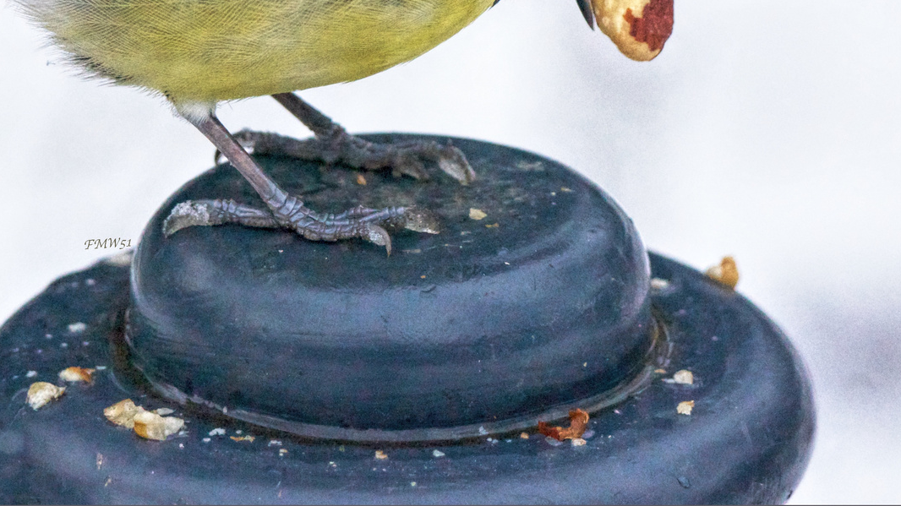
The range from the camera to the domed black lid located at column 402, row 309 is 0.228 m.
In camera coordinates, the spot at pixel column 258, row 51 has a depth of 0.245 m.
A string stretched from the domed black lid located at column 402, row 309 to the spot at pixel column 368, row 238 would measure 0.014 m.
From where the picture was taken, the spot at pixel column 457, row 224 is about 0.243 m away.
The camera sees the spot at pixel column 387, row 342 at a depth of 0.227 m.
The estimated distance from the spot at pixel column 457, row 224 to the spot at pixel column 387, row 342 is 0.022 m.
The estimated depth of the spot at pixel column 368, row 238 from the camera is 0.239 m.
